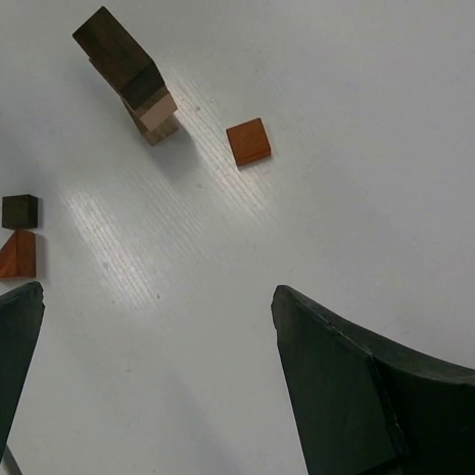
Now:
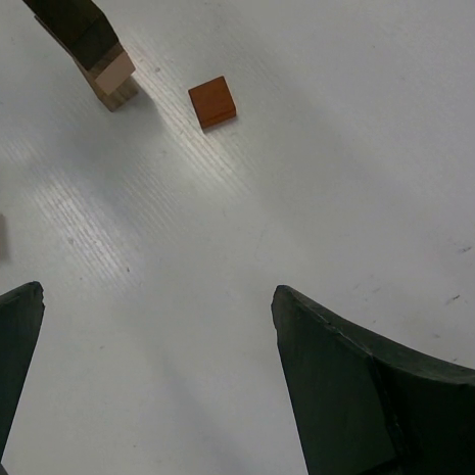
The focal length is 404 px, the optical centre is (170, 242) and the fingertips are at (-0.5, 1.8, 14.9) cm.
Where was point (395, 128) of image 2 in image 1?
[427, 173]
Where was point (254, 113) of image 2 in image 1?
[288, 154]
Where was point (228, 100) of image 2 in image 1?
[264, 141]
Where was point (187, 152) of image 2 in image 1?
[222, 187]
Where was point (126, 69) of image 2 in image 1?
[169, 109]
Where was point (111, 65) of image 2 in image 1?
[156, 105]
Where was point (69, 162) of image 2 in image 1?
[109, 191]
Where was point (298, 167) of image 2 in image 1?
[329, 206]
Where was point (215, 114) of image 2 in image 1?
[250, 153]
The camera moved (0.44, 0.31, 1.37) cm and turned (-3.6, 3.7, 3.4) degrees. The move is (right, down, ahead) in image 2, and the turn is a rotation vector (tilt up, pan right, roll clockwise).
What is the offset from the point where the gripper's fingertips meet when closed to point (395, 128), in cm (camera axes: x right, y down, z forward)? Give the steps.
Match in image 1: (427, 173)
Lens distortion: small
Corrected for the turn = (427, 173) rotated by (3.6, -3.7, -3.4) degrees = (390, 136)
Shift in y = 136 − 128 = 8 px, too small to triangulate
Estimated depth ≈ 29.7 cm
Right of the camera ≈ 16.8 cm
Down from the camera ≈ -8.5 cm
From the fingertips = (right, down, depth) − fingertips = (16.8, -8.5, 29.7) − (-0.5, 1.8, 14.9) = (17.3, -10.3, 14.8) cm
Between the fingers? no
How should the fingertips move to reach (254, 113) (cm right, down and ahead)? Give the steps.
Match in image 1: (288, 154)
Lens distortion: small, but the parallax is too slight for a reliable depth
Estimated depth ≈ 31.8 cm
Right of the camera = (x − centre x) × depth / focal length = (254 − 170) × 31.8 / 404 = 6.6 cm
Down from the camera = (y − centre y) × depth / focal length = (113 − 242) × 31.8 / 404 = -10.2 cm
From the fingertips = (right, down, depth) − fingertips = (6.6, -10.2, 31.8) − (-0.5, 1.8, 14.9) = (7.1, -12.0, 16.9) cm
Between the fingers? no
